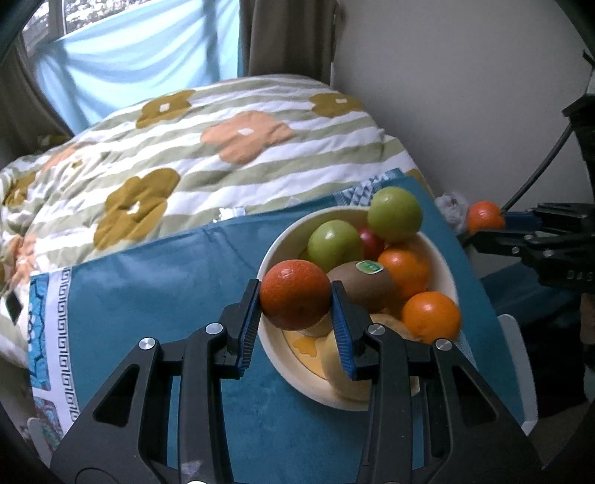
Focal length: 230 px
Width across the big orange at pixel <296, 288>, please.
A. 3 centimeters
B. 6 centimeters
A. 3 centimeters
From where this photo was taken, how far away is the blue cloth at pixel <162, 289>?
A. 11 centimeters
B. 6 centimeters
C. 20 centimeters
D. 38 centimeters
C. 20 centimeters
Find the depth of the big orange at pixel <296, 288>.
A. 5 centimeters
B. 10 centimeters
B. 10 centimeters
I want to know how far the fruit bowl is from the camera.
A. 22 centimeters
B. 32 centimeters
A. 22 centimeters
